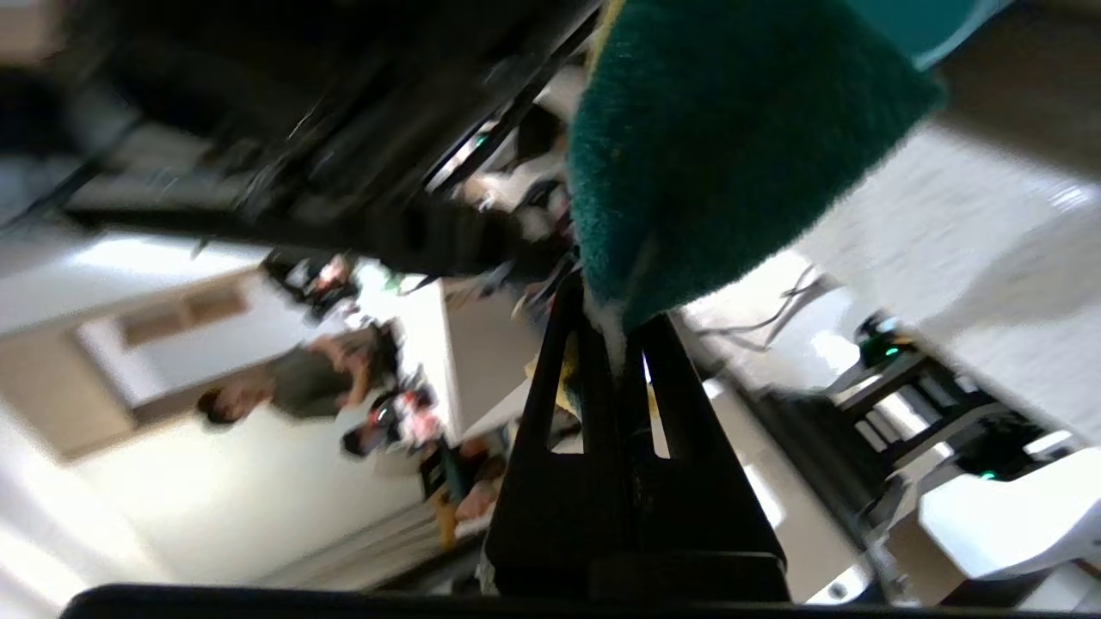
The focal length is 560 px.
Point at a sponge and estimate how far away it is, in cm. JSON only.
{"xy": [754, 97], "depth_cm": 8.9}
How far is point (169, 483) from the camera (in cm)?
304.5
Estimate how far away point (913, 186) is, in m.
0.26
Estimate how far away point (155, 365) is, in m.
3.13
